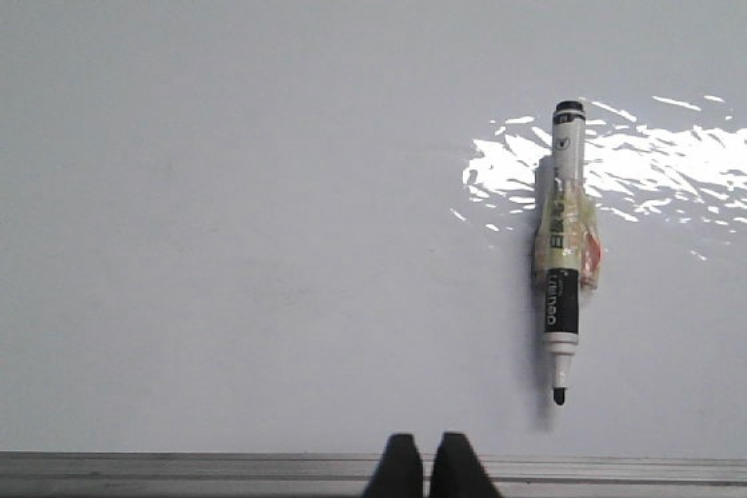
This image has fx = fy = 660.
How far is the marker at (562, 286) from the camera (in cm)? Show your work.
True size ≈ 13.5 cm
Opposite edges: (561, 403), (565, 102)
Size in the image = √((565 - 561)² + (403 - 102)²) = 301 px
Distance = focal length × true size / size in the image = 660 × 13.5 / 301 = 29.6 cm
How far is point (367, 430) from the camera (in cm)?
28.6
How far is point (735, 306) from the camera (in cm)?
30.8
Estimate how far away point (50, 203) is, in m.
0.314
